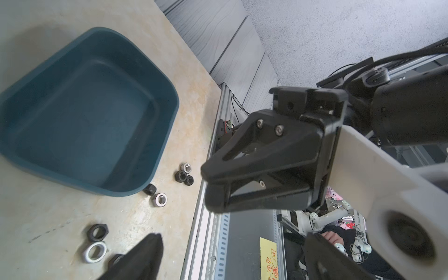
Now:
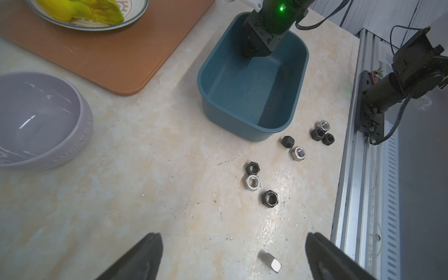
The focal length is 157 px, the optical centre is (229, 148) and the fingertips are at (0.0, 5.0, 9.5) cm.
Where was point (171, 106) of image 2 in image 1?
out of view
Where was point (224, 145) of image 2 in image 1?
[48, 205]
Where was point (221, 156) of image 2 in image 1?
[39, 225]
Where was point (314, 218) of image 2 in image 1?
[167, 263]
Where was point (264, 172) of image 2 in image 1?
[115, 230]
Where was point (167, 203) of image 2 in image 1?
out of view
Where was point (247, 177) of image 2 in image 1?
[87, 246]
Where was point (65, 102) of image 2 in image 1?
out of view
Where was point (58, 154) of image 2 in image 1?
out of view
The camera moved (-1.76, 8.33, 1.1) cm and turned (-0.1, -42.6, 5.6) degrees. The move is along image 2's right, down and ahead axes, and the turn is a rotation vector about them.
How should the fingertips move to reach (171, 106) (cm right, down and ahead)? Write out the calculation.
In image 1: out of view, so can't triangulate
Estimated depth ~ 27.8 cm
Right of the camera ~ -10.3 cm
Down from the camera ~ -6.9 cm
From the fingertips = (right, down, depth) - fingertips = (-10.3, -6.9, 27.8) - (0.0, 5.0, 9.5) = (-10.3, -11.9, 18.3) cm
If I closed now, would that point be between the fingertips? no
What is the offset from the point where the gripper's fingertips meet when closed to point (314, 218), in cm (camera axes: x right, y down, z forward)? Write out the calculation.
In image 1: (167, 263)
Lens distortion: small, but non-square pixels can throw off triangulation
Estimated depth ~ 26.9 cm
Right of the camera ~ 14.5 cm
Down from the camera ~ 11.3 cm
From the fingertips = (right, down, depth) - fingertips = (14.5, 11.3, 26.9) - (0.0, 5.0, 9.5) = (14.5, 6.3, 17.4) cm
If I closed now, would that point be between the fingertips? no
